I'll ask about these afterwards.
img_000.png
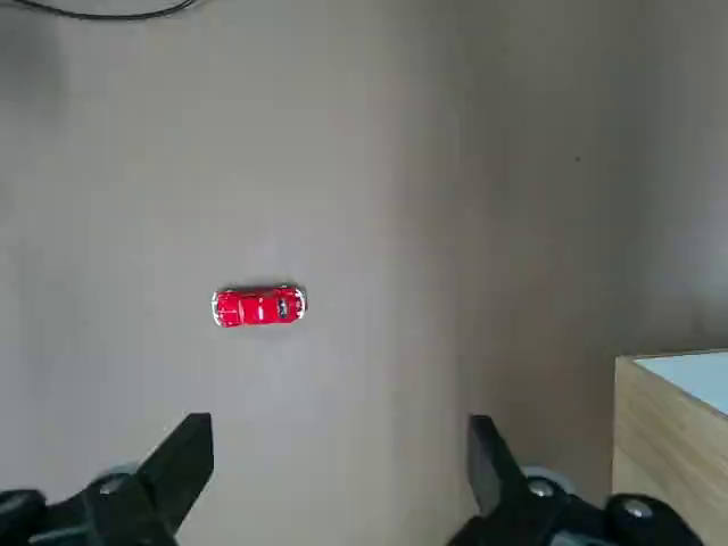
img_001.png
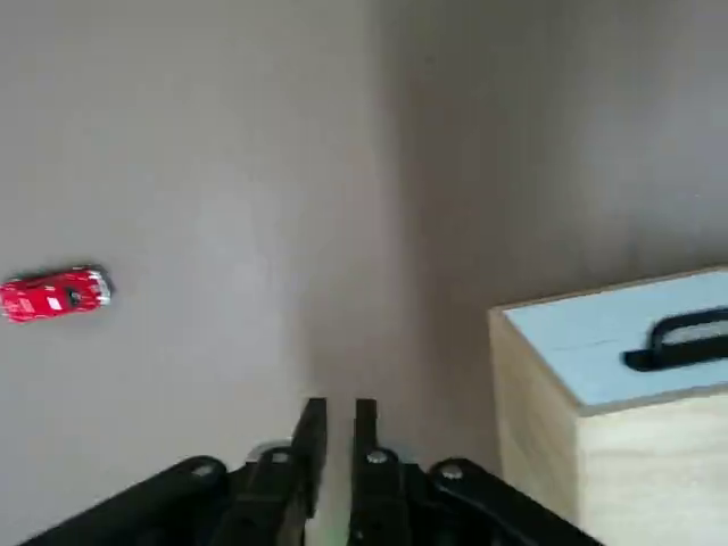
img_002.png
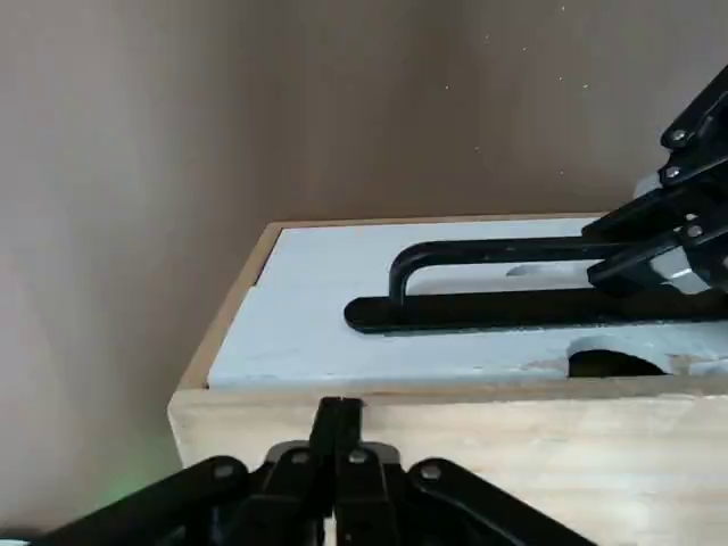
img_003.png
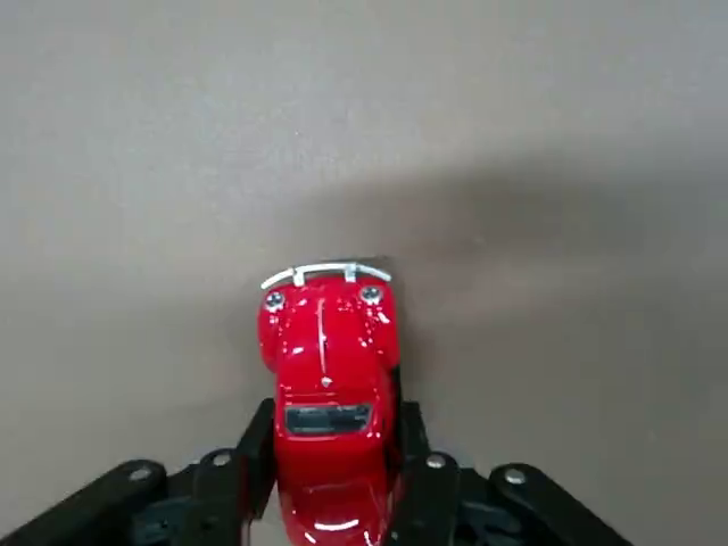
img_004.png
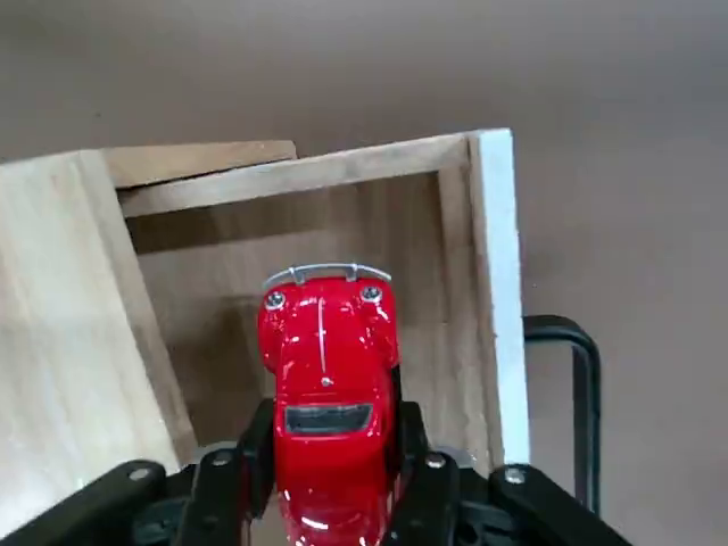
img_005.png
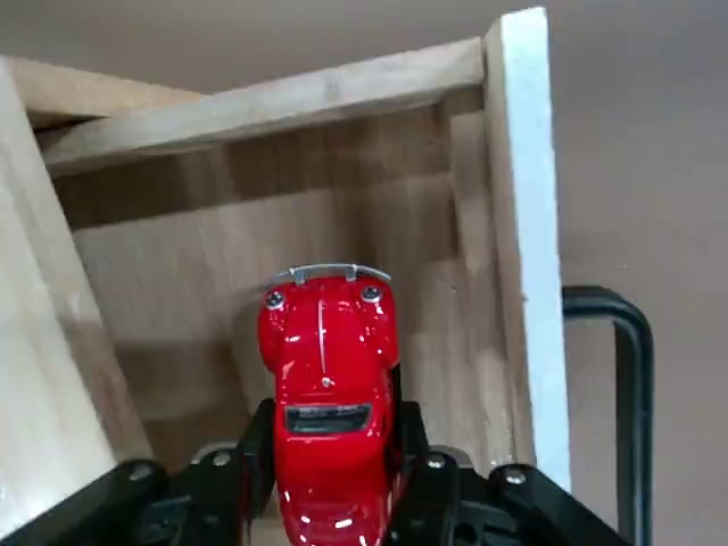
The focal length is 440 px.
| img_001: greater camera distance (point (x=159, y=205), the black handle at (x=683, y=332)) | point (x=159, y=205) |
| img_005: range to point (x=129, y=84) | 13.3 cm |
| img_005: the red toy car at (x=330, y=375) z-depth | 12.6 cm |
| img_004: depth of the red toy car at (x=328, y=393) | 12.6 cm |
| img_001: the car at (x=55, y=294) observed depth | 45.5 cm |
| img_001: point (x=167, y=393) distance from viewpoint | 52.0 cm |
